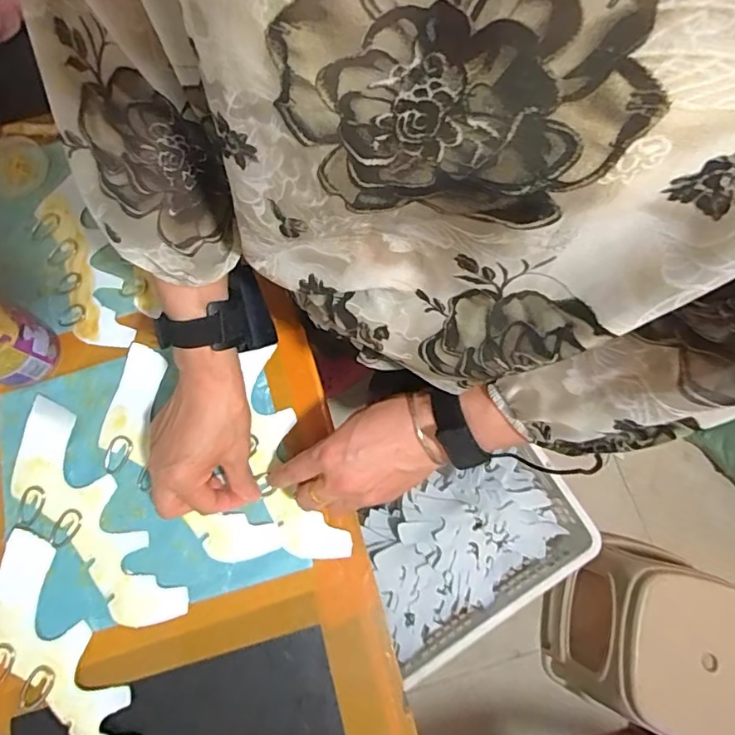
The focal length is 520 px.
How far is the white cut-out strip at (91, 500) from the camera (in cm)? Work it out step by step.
Edges: (36, 398), (176, 617)
Actual size ≈ 21.9 cm
Size in pixels = √((176 − 36)² + (617 − 398)²) = 260 px
Distance = focal length × actual size ÷ size in pixels = 520 × 21.9 ÷ 260 = 43.8 cm
